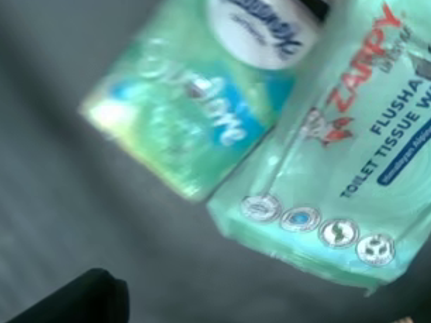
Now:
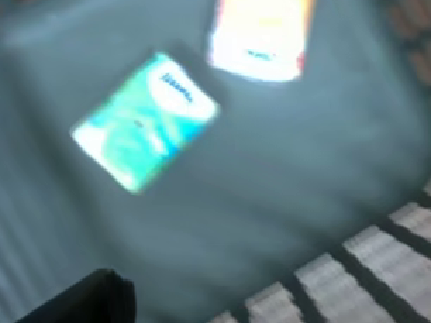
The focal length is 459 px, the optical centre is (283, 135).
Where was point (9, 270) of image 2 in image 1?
[7, 260]
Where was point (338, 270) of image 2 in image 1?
out of view
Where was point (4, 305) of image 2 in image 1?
[11, 303]
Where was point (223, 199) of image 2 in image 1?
hidden
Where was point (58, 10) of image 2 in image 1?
out of view
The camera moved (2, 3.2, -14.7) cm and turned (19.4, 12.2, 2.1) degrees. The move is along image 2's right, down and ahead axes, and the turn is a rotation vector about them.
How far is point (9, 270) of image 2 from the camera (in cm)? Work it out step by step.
Match in image 1: (7, 260)
Lens distortion: small
Corrected for the turn = (7, 260) rotated by (-19.4, -12.2, -2.1) degrees = (-218, 520)
Parallax in y = 520 - 270 = 250 px
Pixels from centre = 520 - 135 = 385 px
Depth = (focal length * move down - pixels from centre * move ahead) / parallax = (459 * 3.2 - 385 * (-14.7)) / 250 = (1468.8 - (-5659.5)) / 250 = 7128.3 / 250 = 28.5 cm
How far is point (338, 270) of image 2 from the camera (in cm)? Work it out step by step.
Match in image 1: out of view, so can't triangulate
Estimated depth ≈ 27.7 cm
